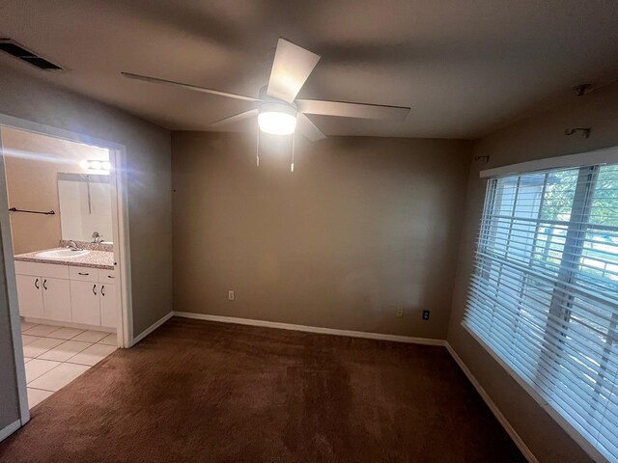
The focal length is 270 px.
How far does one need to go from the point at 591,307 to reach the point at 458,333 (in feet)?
5.42

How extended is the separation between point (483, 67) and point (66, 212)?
461 cm

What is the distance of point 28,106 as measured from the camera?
1.81 meters

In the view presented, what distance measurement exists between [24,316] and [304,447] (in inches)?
146

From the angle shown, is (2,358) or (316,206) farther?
(316,206)

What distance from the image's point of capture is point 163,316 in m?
3.49

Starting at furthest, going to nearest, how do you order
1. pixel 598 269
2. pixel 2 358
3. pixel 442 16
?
pixel 2 358 → pixel 598 269 → pixel 442 16

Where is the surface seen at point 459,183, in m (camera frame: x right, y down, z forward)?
(1.68, -0.54, 2.99)

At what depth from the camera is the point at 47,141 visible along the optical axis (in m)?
3.24

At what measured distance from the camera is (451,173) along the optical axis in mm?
2992

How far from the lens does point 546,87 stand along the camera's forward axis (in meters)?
1.59

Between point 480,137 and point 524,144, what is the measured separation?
0.75 m

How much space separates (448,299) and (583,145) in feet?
6.75

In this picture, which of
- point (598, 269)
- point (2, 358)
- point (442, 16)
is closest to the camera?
point (442, 16)

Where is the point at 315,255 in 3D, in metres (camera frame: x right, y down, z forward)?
(0.08, 0.29, 3.33)

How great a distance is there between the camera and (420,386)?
2539 millimetres

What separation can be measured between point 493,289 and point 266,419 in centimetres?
220

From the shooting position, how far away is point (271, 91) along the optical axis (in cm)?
129

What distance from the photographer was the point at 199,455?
1770mm

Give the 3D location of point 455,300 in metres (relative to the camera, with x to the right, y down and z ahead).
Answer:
(1.70, 0.80, 3.11)

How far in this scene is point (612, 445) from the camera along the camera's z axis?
133 cm

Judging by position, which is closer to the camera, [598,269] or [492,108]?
[598,269]

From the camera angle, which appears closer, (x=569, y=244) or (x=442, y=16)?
(x=442, y=16)
